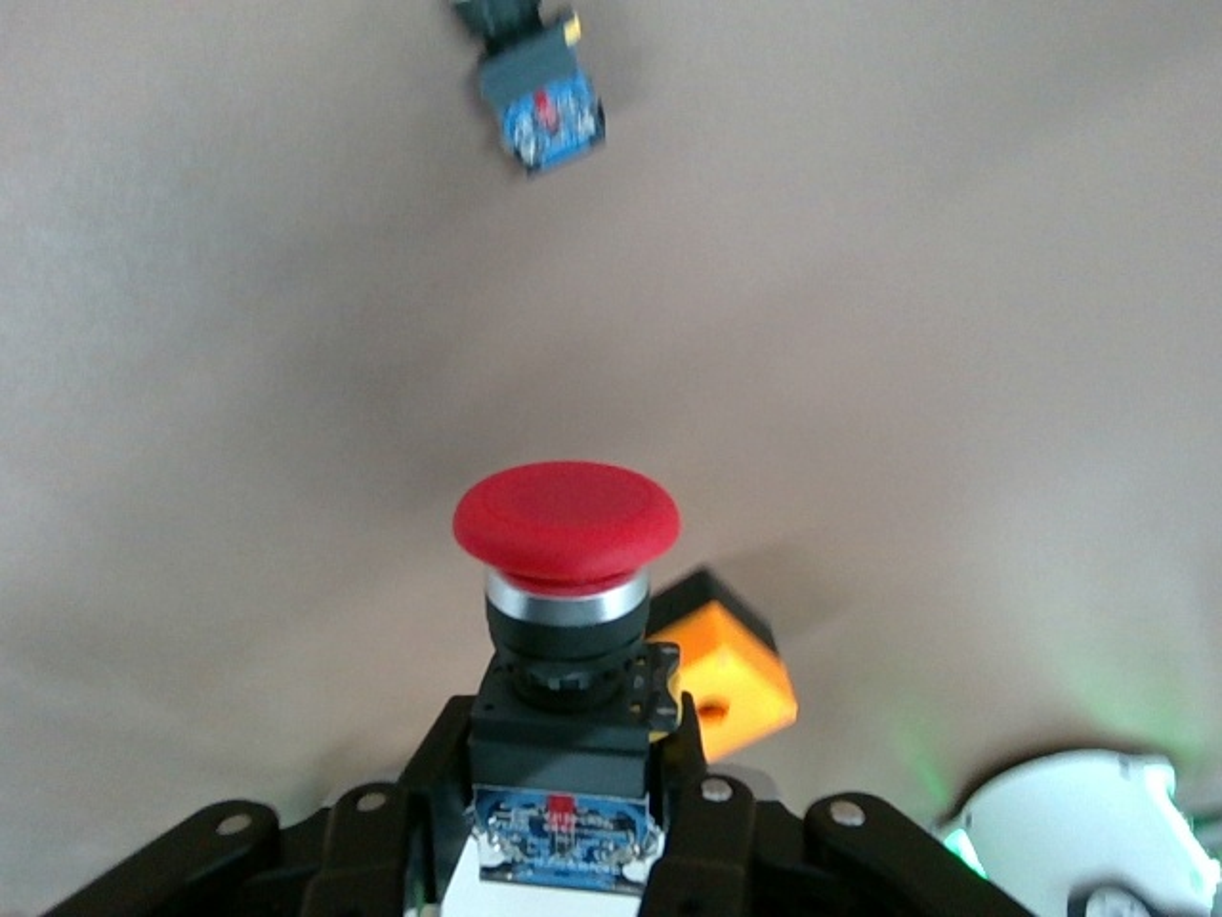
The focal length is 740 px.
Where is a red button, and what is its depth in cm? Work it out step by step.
Location: (562, 526)
Endpoints: (455, 532), (678, 521)
Size in the image = √((678 - 455)² + (532 - 521)²) = 223 px
Actual size ≈ 4.0 cm
Distance from the camera = focal length × actual size / size in the image = 740 × 4.0 / 223 = 13.3 cm
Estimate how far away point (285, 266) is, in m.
0.309
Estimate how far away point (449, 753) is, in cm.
13.3
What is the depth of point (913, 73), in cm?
28.3
